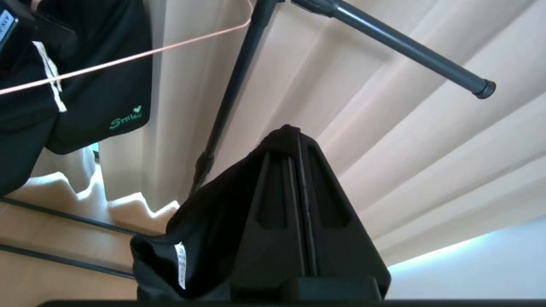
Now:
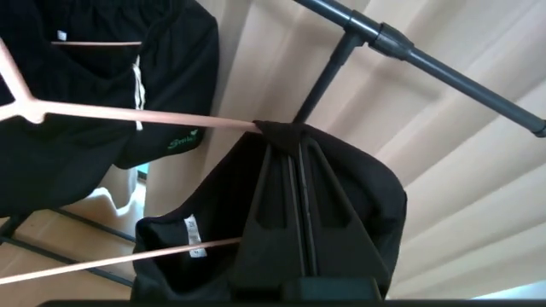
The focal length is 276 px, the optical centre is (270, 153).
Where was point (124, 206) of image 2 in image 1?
[84, 190]
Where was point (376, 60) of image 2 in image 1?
[323, 18]
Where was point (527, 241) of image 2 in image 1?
[482, 197]
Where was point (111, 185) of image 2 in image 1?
[64, 169]
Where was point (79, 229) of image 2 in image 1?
[35, 218]
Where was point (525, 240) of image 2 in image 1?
[480, 196]
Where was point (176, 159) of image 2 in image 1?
[129, 137]
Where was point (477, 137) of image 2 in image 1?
[433, 98]
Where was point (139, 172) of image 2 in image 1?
[95, 154]
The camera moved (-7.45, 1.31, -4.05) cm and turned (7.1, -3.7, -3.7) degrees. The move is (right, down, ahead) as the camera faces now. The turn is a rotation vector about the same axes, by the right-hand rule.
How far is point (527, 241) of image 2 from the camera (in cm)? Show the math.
Same point in image 1: (482, 197)
Lens distortion: too large to triangulate
Depth ≈ 77.7 cm
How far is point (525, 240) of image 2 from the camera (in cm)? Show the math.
Same point in image 1: (480, 196)
Lens distortion: too large to triangulate
Depth ≈ 77.6 cm
